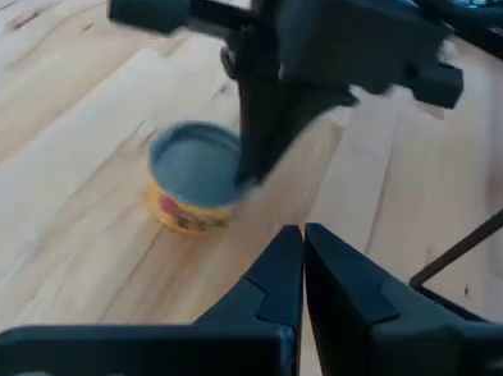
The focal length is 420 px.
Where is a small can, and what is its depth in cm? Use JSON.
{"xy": [192, 179], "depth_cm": 23.8}
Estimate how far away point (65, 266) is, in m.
0.21
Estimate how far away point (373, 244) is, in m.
0.29
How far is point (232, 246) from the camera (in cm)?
25.2
